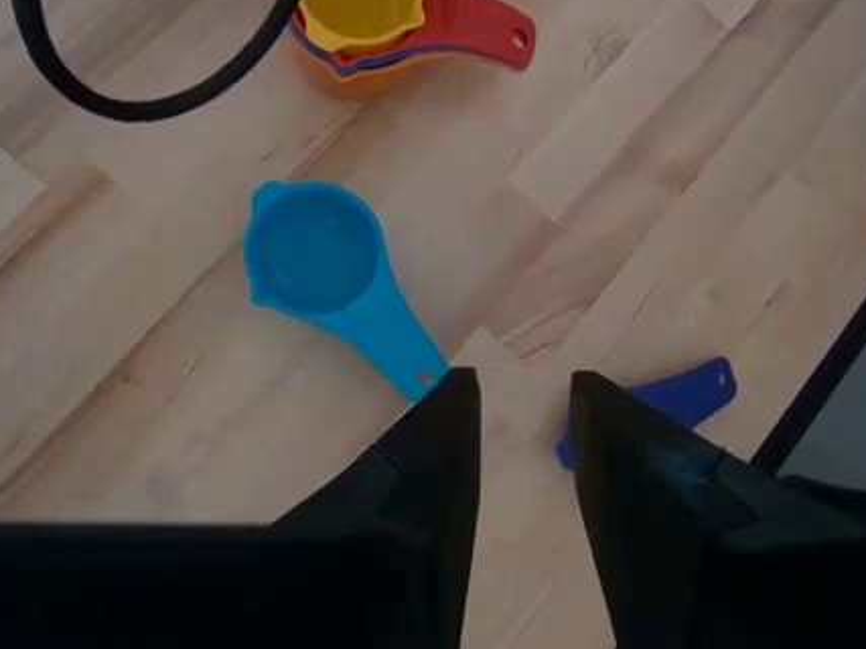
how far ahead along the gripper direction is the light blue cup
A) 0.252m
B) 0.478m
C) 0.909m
A)
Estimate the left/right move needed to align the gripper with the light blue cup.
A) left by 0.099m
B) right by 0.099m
A)
